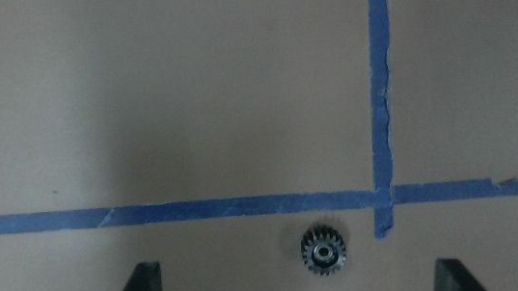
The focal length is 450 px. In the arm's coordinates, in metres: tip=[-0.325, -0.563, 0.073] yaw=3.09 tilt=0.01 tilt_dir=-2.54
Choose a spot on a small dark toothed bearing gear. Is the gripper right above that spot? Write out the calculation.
Small dark toothed bearing gear: pixel (322, 247)
Going straight down, the gripper lands at: (284, 209)
Gap right in the image ≈ 0.020 m
Gap up in the image ≈ -0.019 m
Image right, in the arm's axes = (cos(yaw), sin(yaw)) = (cos(3.09), sin(3.09)) = (-0.999, 0.052)
Image up, in the arm's axes = (-sin(yaw), cos(yaw)) = (-0.052, -0.999)
Move = gap right · image right + gap up · image up = 0.020 · (-0.999, 0.052) + (-0.019) · (-0.052, -0.999) = (-0.019, 0.020) m
Goal = tip + move = (-0.325, -0.563) + (-0.019, 0.020) = (-0.344, -0.543) m
Distance to move = √((-0.019)² + 0.020²) = 0.028 m
Lined up (within 0.02 m)? 0.028 ≥ 0.02, so no
